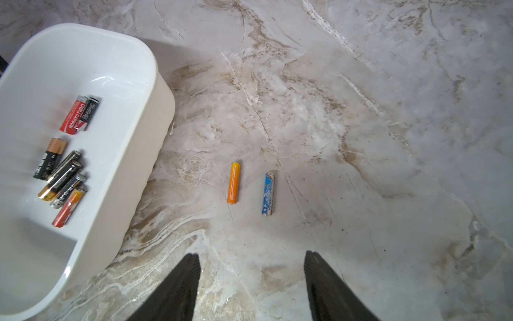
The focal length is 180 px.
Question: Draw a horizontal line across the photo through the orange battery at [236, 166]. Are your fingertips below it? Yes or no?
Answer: Yes.

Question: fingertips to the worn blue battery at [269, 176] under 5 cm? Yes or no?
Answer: No

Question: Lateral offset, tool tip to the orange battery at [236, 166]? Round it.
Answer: Approximately 2 cm left.

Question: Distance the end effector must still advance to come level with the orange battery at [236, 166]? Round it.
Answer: Approximately 12 cm.

